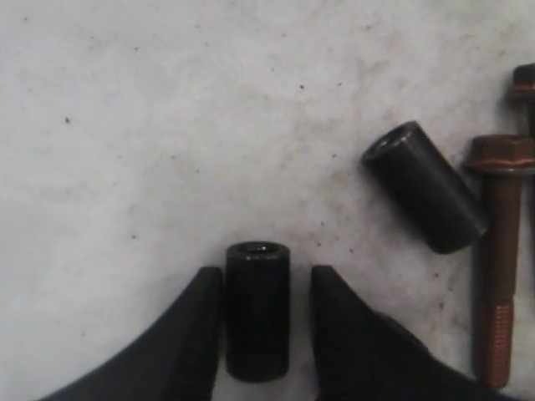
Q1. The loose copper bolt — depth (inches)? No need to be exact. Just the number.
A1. 4

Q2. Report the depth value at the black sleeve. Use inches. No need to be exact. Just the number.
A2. 4

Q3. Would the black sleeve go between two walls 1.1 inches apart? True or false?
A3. true

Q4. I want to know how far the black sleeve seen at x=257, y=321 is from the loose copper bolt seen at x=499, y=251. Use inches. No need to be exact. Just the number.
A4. 3

